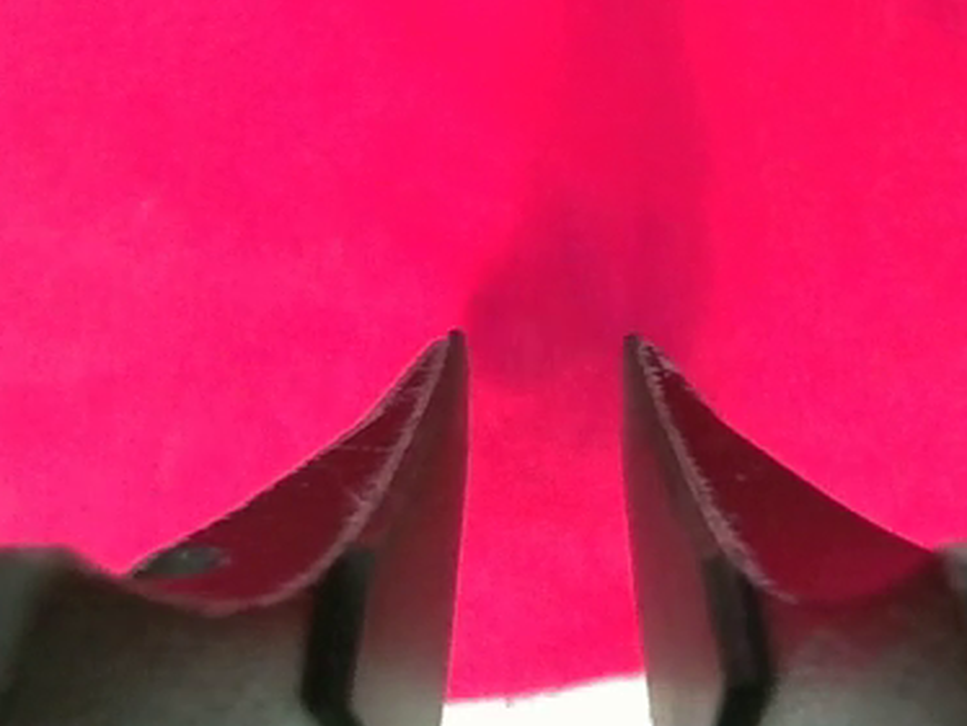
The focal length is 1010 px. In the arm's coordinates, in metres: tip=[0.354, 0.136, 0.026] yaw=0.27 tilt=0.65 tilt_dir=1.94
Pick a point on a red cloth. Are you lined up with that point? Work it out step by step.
Red cloth: at (833, 1)
Going straight down, the gripper lands at: (548, 342)
Error right in the picture ~ 0.040 m
Error up in the picture ~ 0.052 m
Picture right, in the arm's axes = (cos(yaw), sin(yaw)) = (cos(0.27), sin(0.27)) = (0.964, 0.267)
Picture up, in the arm's axes = (-sin(yaw), cos(yaw)) = (-0.267, 0.964)
Move = error right * picture right + error up * picture up = 0.040 * (0.964, 0.267) + 0.052 * (-0.267, 0.964) = (0.025, 0.061) m
Target = tip + move = (0.354, 0.136) + (0.025, 0.061) = (0.379, 0.197) m
Length of the move = sqrt(0.025**2 + 0.061**2) = 0.066 m
Lined up (within 0.02 m)? 0.066 >= 0.02, so no
